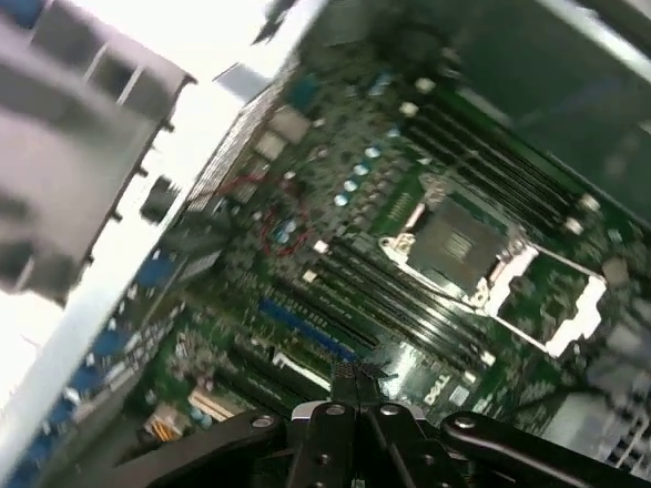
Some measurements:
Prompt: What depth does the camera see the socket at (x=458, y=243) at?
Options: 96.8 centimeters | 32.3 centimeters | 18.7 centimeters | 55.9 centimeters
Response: 32.3 centimeters

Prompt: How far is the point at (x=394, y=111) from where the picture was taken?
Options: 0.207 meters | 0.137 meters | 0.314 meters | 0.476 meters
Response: 0.314 meters

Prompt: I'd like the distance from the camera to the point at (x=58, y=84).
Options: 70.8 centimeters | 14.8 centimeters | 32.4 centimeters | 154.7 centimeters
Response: 32.4 centimeters

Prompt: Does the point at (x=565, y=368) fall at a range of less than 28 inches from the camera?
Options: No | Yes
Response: Yes

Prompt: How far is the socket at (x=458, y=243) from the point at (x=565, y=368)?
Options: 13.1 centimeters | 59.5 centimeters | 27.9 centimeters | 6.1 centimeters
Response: 13.1 centimeters

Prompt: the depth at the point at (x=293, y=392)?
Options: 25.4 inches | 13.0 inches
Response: 13.0 inches

